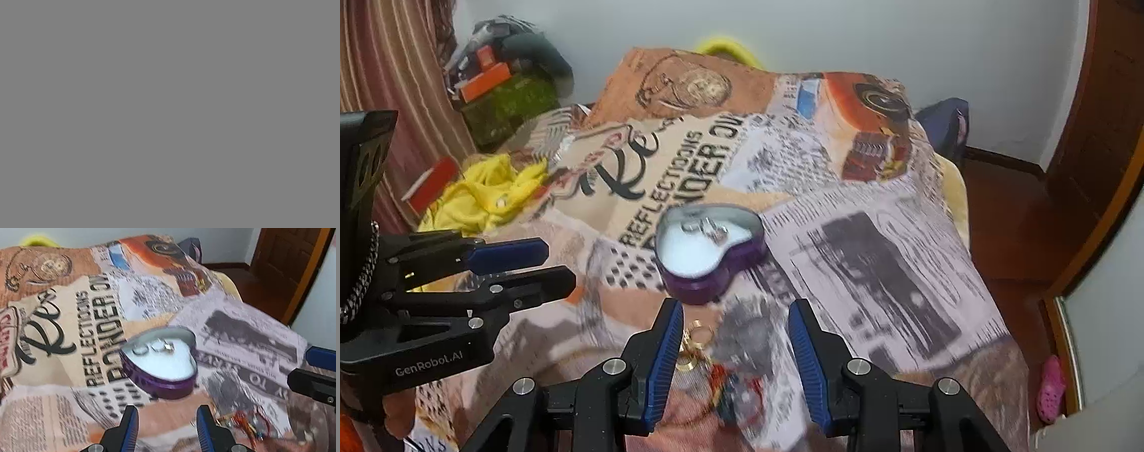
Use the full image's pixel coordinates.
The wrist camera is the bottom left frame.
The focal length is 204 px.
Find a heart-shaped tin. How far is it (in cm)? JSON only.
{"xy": [160, 362], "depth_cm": 24.7}
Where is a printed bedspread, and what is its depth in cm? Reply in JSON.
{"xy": [62, 332], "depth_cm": 29.0}
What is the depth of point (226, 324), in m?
0.339
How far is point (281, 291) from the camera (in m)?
1.720
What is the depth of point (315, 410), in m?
0.215
